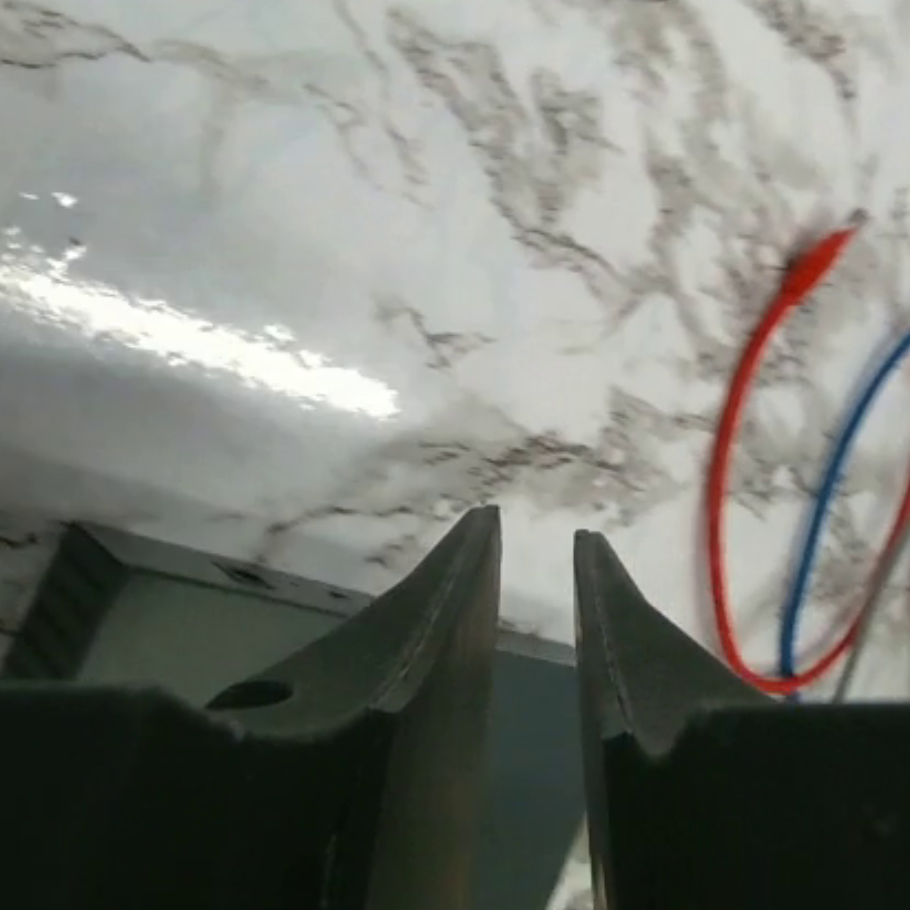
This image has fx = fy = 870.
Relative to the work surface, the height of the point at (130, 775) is 12.5 cm.
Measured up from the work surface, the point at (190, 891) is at 12.3 cm.
